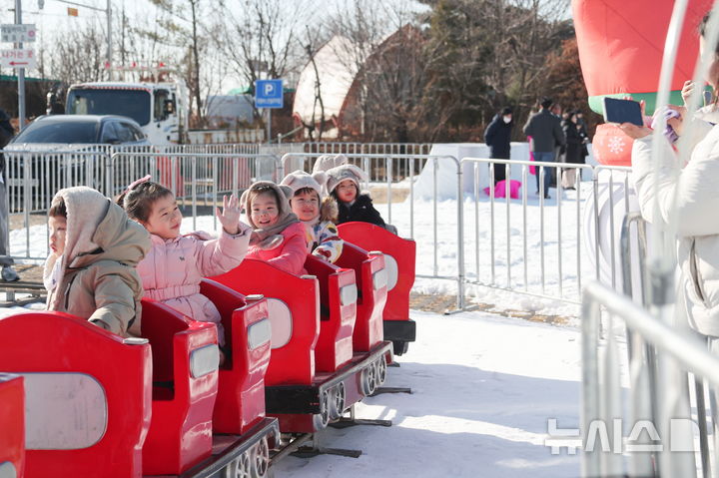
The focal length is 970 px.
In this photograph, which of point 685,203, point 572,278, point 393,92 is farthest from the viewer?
point 393,92

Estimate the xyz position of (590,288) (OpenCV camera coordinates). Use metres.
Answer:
(0.50, 0.11, 2.08)

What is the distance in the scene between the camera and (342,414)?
4.76m

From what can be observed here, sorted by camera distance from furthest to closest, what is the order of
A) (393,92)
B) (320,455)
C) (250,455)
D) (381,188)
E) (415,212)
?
(393,92) > (381,188) > (415,212) > (320,455) > (250,455)

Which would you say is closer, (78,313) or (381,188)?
(78,313)

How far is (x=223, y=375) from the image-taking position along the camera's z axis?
3.85 meters

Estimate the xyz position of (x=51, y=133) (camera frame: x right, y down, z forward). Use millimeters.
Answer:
(-5328, -1831, 16703)

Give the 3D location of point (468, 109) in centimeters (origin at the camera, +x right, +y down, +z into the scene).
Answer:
(378, -449, 3338)

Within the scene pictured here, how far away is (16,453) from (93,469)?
0.65 meters

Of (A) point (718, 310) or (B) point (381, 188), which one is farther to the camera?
(B) point (381, 188)

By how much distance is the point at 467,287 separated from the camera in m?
9.31

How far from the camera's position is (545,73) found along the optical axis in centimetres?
3203

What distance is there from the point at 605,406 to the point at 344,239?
421 cm

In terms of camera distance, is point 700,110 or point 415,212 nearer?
point 700,110

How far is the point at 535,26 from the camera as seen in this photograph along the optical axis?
32156 mm

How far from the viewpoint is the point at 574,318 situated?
7797 millimetres

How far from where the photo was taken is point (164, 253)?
413cm

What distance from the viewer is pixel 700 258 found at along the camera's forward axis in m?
3.15

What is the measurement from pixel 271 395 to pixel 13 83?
35.9 meters

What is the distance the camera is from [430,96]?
30594 millimetres

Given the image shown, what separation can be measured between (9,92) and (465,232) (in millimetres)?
28940

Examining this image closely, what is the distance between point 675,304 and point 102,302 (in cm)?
193

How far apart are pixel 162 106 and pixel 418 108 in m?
9.89
